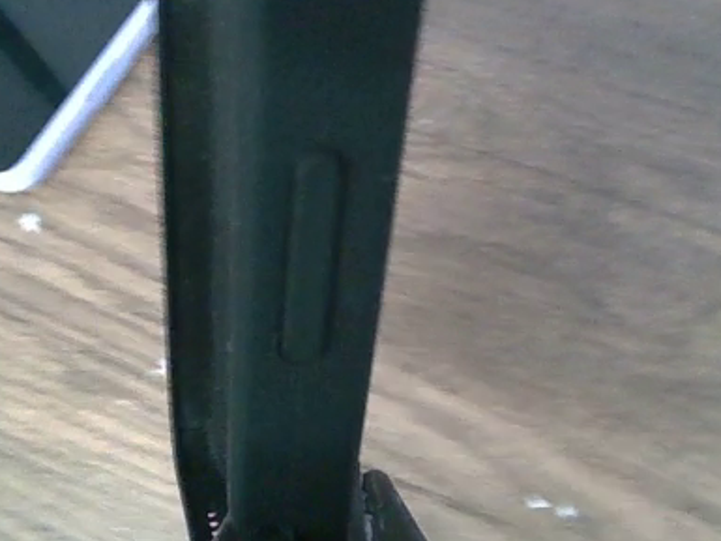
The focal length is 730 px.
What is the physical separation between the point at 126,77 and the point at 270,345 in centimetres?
24.4

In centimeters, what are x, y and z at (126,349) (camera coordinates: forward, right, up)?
(23.8, -7.8, -2.6)

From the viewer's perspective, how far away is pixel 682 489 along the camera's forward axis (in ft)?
0.719

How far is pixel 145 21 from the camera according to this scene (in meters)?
0.262

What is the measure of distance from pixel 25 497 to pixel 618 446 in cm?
18.4

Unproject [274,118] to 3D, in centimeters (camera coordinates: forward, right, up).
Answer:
(4.4, -0.5, 0.9)

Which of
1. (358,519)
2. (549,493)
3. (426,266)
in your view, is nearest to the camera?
(358,519)

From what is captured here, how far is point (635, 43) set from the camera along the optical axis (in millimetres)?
262

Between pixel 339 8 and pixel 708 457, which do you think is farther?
pixel 708 457

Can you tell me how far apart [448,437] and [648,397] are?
61mm

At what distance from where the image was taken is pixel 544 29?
0.872 ft

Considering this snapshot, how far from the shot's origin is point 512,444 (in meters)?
0.225

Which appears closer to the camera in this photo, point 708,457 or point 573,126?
point 708,457

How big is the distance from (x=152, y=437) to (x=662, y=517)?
0.154 m

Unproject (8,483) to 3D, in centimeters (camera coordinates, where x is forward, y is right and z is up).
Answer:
(22.7, -11.3, -6.8)

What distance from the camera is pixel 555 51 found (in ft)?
0.862

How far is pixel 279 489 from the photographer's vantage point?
60mm

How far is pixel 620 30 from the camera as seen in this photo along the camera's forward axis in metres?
0.264

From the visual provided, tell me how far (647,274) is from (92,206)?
0.188 meters

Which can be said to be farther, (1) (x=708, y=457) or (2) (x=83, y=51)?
(2) (x=83, y=51)

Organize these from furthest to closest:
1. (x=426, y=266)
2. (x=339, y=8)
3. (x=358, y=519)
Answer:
(x=426, y=266) > (x=358, y=519) > (x=339, y=8)

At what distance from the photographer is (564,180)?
9.79 inches

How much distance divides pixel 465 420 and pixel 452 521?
3.0cm
